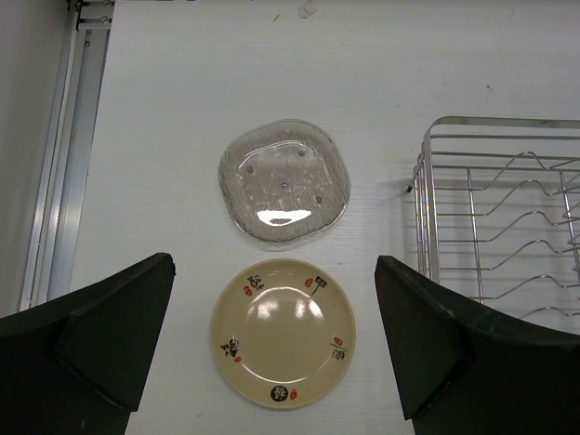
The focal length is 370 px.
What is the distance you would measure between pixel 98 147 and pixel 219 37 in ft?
0.70

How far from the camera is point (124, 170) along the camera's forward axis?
44.1cm

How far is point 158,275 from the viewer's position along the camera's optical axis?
0.14 meters

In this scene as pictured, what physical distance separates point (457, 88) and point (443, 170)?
11.9 centimetres

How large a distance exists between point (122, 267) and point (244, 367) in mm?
179

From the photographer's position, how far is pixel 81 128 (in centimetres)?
48.2

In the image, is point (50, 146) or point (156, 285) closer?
point (156, 285)

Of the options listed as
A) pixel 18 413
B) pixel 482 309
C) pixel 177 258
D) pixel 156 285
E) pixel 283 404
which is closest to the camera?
pixel 18 413

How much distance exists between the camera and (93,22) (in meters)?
0.53

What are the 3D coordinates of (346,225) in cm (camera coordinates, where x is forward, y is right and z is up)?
(42.6, 6.5, -0.9)

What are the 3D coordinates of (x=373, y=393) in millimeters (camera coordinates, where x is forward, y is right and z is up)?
(380, 87, -185)

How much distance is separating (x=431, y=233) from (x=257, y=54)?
1.067 ft

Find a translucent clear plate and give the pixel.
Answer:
(284, 195)

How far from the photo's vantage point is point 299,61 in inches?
18.96

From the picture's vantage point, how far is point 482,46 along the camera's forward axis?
1.625 feet

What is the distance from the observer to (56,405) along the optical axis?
0.251 ft

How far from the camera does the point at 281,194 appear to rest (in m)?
0.43

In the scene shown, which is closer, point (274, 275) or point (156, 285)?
point (156, 285)
